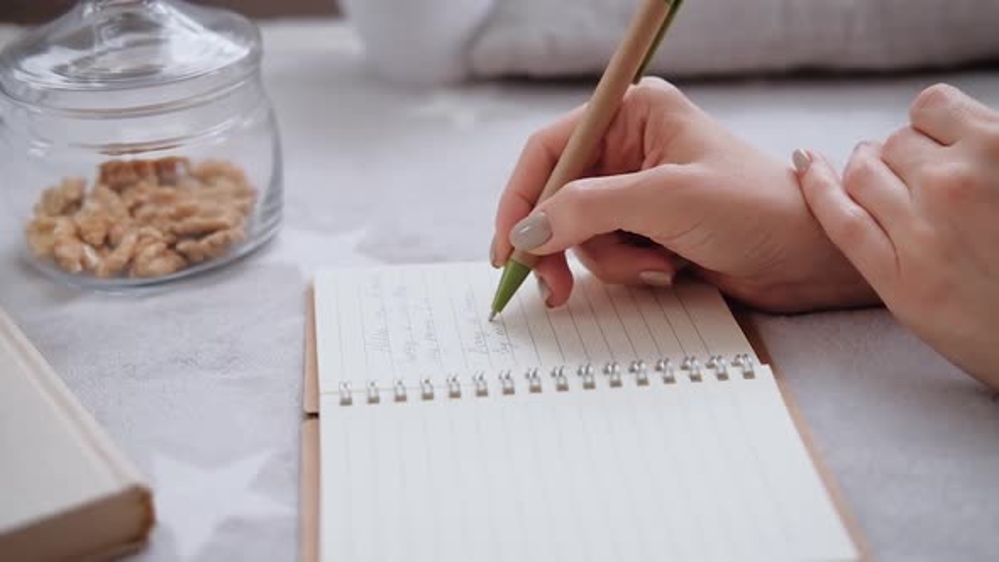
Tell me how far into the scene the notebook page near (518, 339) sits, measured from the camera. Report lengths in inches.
22.4 in

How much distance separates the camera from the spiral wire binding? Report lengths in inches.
21.3 in

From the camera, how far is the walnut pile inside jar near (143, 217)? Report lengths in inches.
24.8 in

